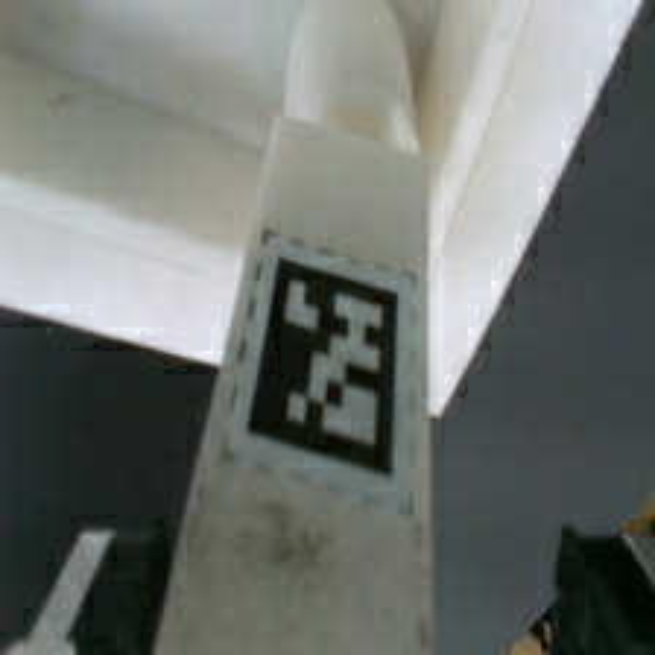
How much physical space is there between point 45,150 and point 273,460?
0.264 feet

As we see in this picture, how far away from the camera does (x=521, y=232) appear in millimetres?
115

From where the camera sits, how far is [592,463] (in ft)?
0.703

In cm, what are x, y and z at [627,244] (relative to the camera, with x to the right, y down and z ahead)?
(10.0, -1.5, 15.6)

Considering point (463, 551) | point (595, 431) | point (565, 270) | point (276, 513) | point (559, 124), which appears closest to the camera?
point (276, 513)

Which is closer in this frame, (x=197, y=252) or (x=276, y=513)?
(x=276, y=513)

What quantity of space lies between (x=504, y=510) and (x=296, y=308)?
18.9 centimetres

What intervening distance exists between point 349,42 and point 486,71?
0.030m

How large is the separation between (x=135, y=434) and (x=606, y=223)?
0.185 metres

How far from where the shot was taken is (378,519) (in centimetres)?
6.2

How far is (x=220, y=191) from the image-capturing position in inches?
4.70

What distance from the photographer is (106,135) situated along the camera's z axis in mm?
115

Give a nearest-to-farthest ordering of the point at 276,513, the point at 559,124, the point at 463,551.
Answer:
the point at 276,513
the point at 559,124
the point at 463,551

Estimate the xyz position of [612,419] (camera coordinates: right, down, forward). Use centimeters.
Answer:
(12.1, 2.4, 20.0)

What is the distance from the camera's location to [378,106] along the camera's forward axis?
96 mm

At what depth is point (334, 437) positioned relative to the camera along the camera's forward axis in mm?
66

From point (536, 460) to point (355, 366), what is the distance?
170mm

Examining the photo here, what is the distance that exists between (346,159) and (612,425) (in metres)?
0.170

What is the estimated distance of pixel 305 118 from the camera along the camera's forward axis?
100 mm

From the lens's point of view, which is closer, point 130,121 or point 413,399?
point 413,399

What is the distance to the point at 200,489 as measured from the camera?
60 millimetres

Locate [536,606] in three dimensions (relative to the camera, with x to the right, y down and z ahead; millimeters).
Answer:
(124, 97, 281)

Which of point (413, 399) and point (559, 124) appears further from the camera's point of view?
point (559, 124)
